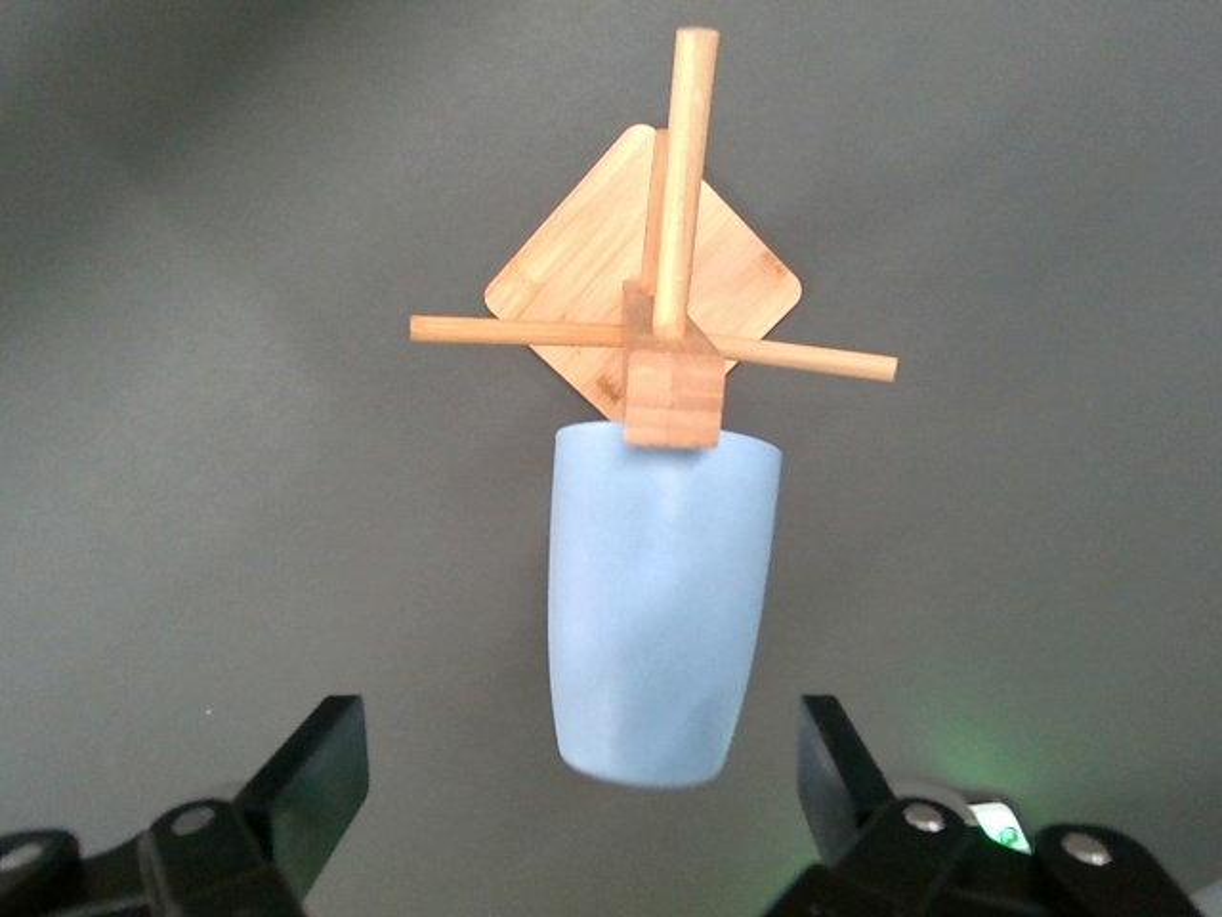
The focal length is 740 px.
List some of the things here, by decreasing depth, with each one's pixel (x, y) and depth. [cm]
wooden mug rack: [642, 289]; 49.3 cm
light blue cup: [659, 558]; 21.5 cm

